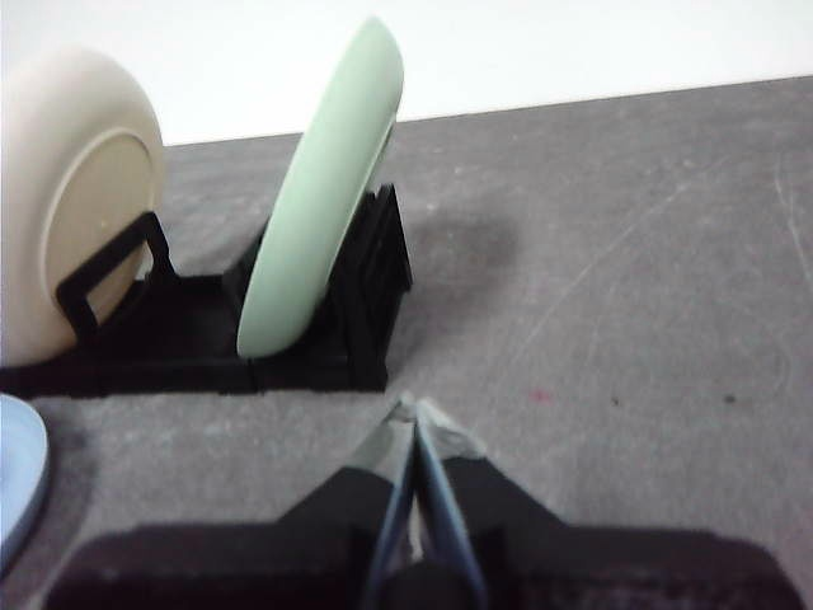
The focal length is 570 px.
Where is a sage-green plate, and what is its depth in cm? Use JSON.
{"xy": [324, 196], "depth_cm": 23.6}
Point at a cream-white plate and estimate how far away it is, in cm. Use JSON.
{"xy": [76, 178], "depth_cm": 30.5}
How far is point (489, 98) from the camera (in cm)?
72.2
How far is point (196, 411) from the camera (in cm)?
33.4
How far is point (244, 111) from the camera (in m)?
0.777
